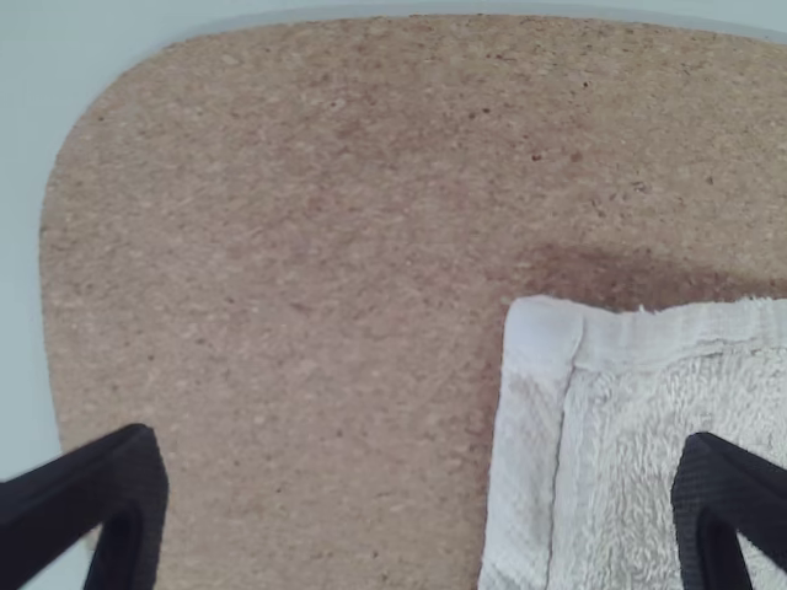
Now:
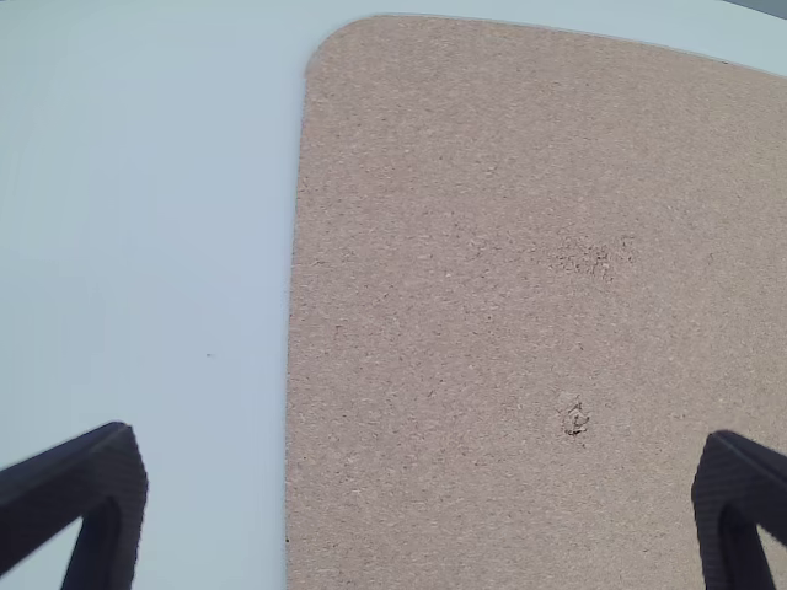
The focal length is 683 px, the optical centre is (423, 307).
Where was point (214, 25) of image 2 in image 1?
out of view
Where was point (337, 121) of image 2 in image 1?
[107, 348]
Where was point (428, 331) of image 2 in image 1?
out of view
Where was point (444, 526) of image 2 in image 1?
out of view
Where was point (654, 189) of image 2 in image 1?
out of view
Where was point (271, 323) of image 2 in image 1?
out of view
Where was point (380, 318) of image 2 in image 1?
out of view
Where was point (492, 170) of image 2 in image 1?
[460, 452]
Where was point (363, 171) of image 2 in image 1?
[176, 465]
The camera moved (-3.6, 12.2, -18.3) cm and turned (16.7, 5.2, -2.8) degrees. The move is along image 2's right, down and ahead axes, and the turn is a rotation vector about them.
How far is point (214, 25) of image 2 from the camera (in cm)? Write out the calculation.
Same point in image 1: out of view, so can't triangulate
Depth by eye ≈ 29.6 cm
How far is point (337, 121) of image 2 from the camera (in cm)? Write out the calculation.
Same point in image 1: (107, 348)
Lens distortion: too large to triangulate
Depth by eye ≈ 29.1 cm
